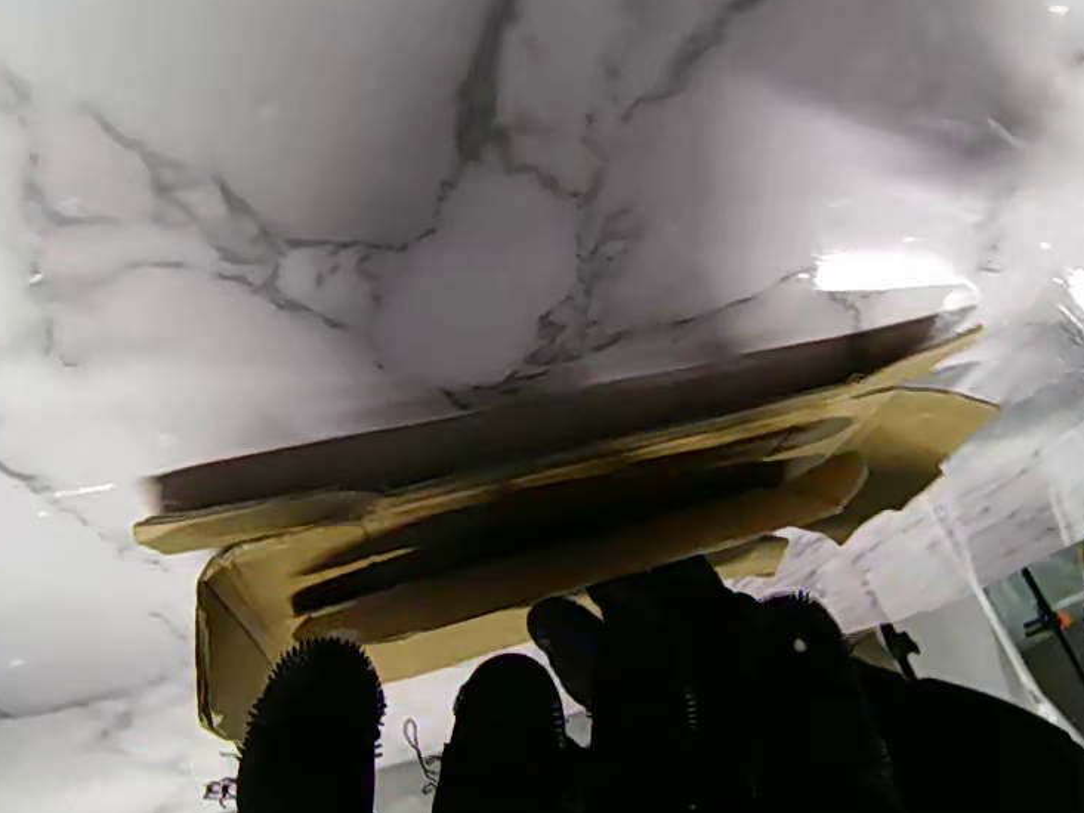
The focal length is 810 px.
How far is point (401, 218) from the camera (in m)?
0.106
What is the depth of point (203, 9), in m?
0.075
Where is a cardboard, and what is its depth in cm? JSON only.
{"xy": [395, 534], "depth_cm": 18.4}
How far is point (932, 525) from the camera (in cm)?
44.5
